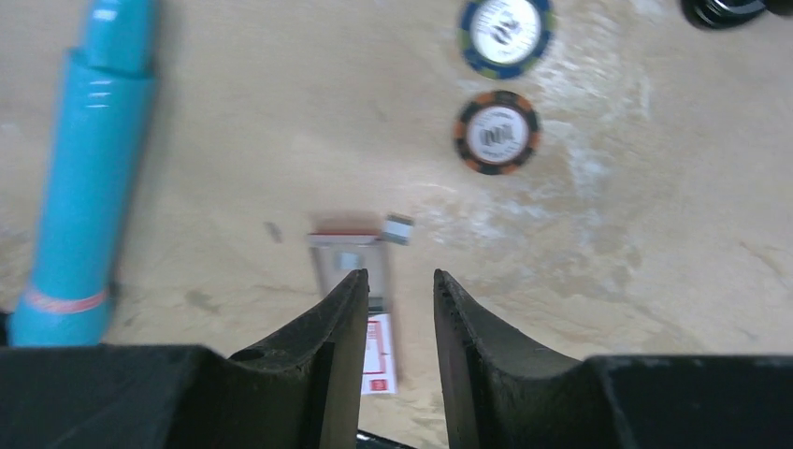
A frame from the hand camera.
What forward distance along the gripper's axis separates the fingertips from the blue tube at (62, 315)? ~3.5 cm.
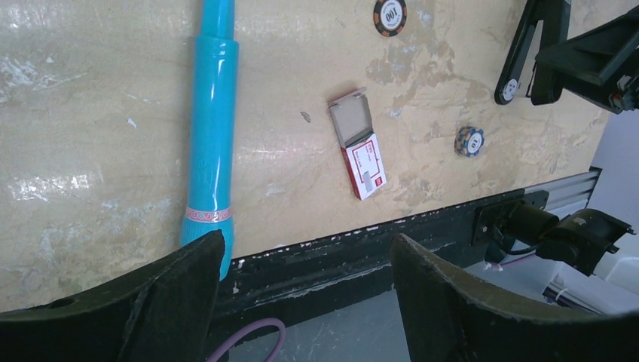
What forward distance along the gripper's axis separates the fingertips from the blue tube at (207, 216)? ~7.2 cm.
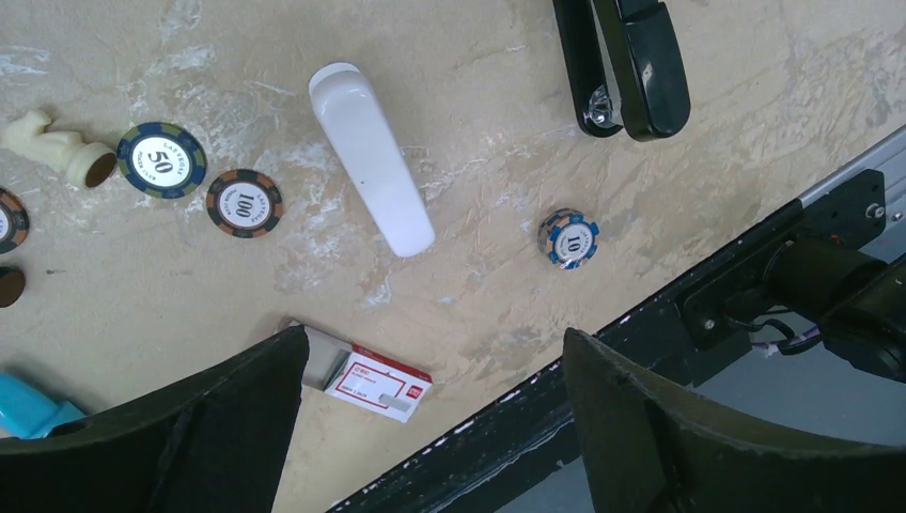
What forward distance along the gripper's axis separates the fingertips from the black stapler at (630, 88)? ~14.0 cm.
